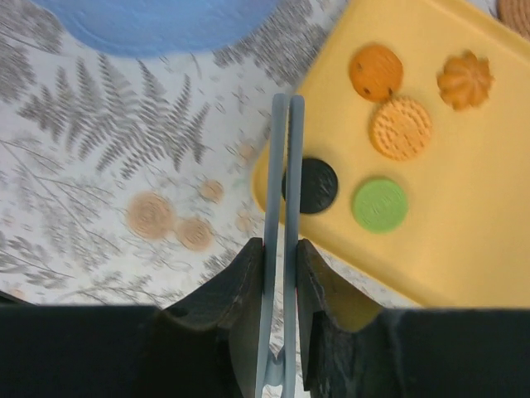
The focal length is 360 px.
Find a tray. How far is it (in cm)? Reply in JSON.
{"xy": [511, 236], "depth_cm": 29.8}
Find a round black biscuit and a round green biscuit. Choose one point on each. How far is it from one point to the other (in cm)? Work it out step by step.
Round black biscuit: at (318, 176), depth ≈ 28.2 cm
Round green biscuit: at (379, 206), depth ≈ 29.0 cm
Gap in the image plane ≈ 5.6 cm
Depth gap = 29.0 − 28.2 = 0.8 cm
Straight-line distance = √(gap in the image plane² + depth gap²) = √(5.6² + 0.8²) = 5.7 cm
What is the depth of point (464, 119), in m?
0.29
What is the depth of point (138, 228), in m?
0.30
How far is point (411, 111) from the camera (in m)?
0.28
